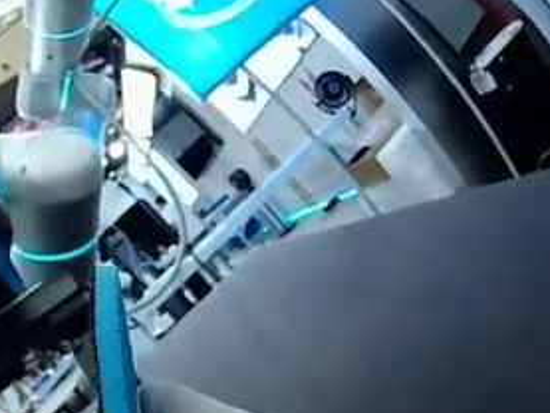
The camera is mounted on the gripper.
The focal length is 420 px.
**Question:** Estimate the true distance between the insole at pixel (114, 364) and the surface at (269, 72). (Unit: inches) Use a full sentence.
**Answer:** From the insole at pixel (114, 364) to the surface at (269, 72) it is 158 in.

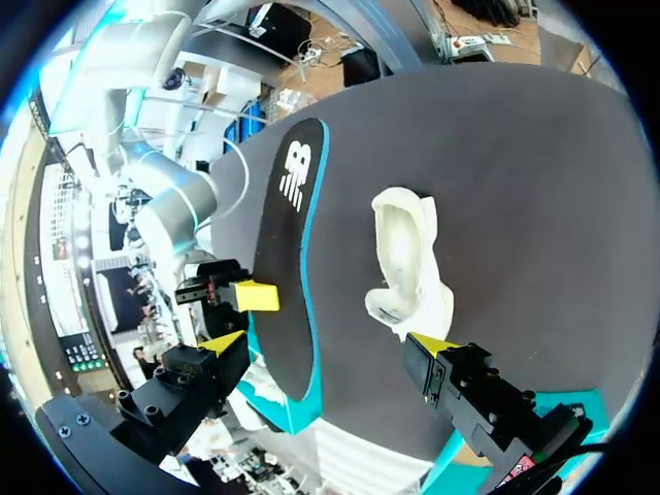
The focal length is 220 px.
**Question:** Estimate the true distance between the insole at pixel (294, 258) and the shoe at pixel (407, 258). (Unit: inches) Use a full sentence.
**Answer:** From the insole at pixel (294, 258) to the shoe at pixel (407, 258) it is 9 in.

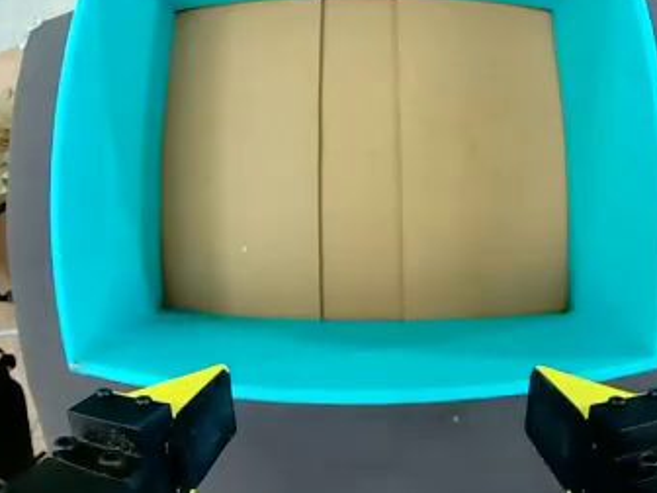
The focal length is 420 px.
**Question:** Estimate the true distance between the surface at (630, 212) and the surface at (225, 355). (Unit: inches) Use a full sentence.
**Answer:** From the surface at (630, 212) to the surface at (225, 355) it is 11 in.

